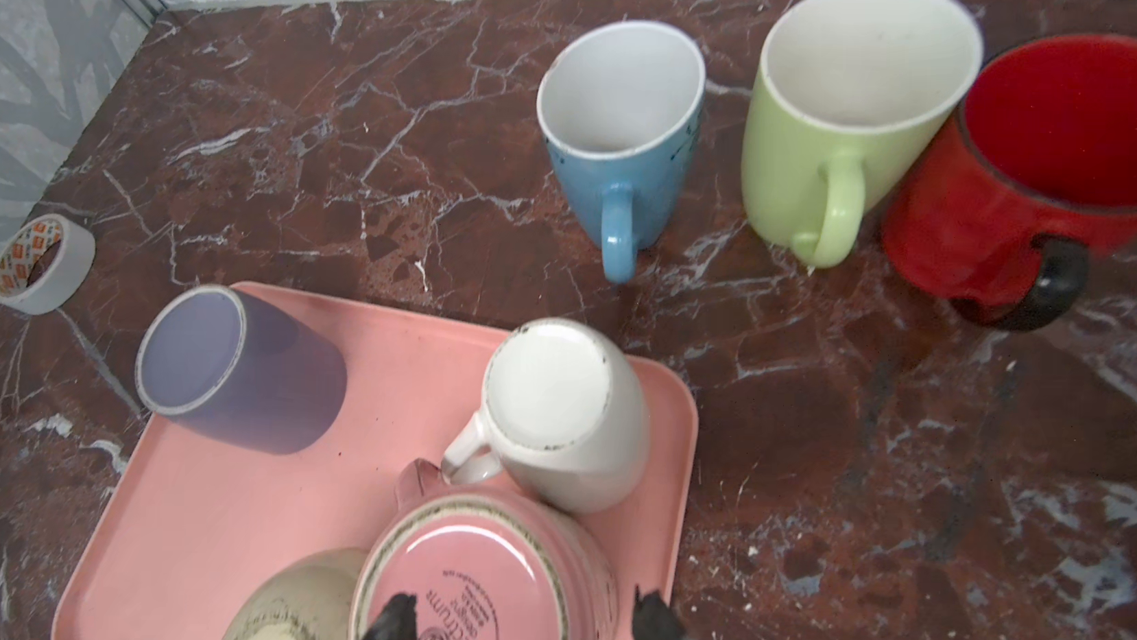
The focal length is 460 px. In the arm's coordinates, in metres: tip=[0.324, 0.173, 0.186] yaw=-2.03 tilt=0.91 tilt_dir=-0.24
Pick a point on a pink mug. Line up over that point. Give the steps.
Pink mug: pixel (489, 571)
Spot straight below the gripper: (561, 598)
Error right in the picture: about -0.024 m
Error up in the picture: about 0.008 m
Picture right, in the arm's axes = (cos(yaw), sin(yaw)) = (cos(-2.03), sin(-2.03)) = (-0.443, -0.896)
Picture up, in the arm's axes = (-sin(yaw), cos(yaw)) = (0.896, -0.443)
Move = error right * picture right + error up * picture up = -0.024 * (-0.443, -0.896) + 0.008 * (0.896, -0.443) = (0.018, 0.018) m
New position = tip + move = (0.324, 0.173) + (0.018, 0.018) = (0.342, 0.191) m
Distance to move = sqrt(0.018^2 + 0.018^2) = 0.025 m
Lined up to begin with (within 0.02 m)? 0.025 >= 0.02, so no
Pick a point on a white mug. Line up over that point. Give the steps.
White mug: pixel (555, 399)
Spot straight below the gripper: (561, 598)
Error right in the picture: about -0.002 m
Error up in the picture: about 0.065 m
Picture right, in the arm's axes = (cos(yaw), sin(yaw)) = (cos(-2.03), sin(-2.03)) = (-0.443, -0.896)
Picture up, in the arm's axes = (-sin(yaw), cos(yaw)) = (0.896, -0.443)
Move = error right * picture right + error up * picture up = -0.002 * (-0.443, -0.896) + 0.065 * (0.896, -0.443) = (0.059, -0.027) m
New position = tip + move = (0.324, 0.173) + (0.059, -0.027) = (0.383, 0.146) m
Distance to move = sqrt(0.059^2 + (-0.027)^2) = 0.065 m
Lined up to begin with (within 0.02 m)? 0.065 >= 0.02, so no
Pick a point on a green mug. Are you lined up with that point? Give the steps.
Green mug: pixel (853, 92)
Spot straight below the gripper: (561, 598)
Error right in the picture: about 0.156 m
Error up in the picture: about 0.223 m
Picture right, in the arm's axes = (cos(yaw), sin(yaw)) = (cos(-2.03), sin(-2.03)) = (-0.443, -0.896)
Picture up, in the arm's axes = (-sin(yaw), cos(yaw)) = (0.896, -0.443)
Move = error right * picture right + error up * picture up = 0.156 * (-0.443, -0.896) + 0.223 * (0.896, -0.443) = (0.131, -0.239) m
New position = tip + move = (0.324, 0.173) + (0.131, -0.239) = (0.455, -0.066) m
Distance to move = sqrt(0.131^2 + (-0.239)^2) = 0.273 m
Lined up (within 0.02 m)? 0.273 >= 0.02, so no
